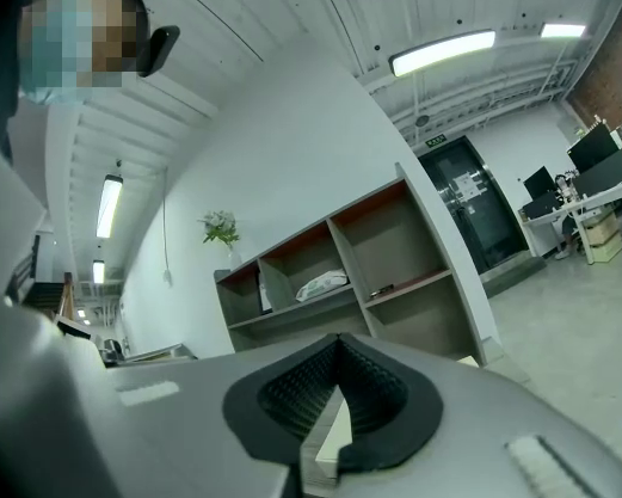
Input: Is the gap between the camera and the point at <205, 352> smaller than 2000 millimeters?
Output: yes
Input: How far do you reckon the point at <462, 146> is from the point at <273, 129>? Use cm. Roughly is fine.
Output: roughly 363 centimeters
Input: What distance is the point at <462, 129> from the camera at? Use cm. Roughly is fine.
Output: roughly 212 centimeters
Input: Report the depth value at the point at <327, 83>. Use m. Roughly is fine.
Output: roughly 0.74 meters
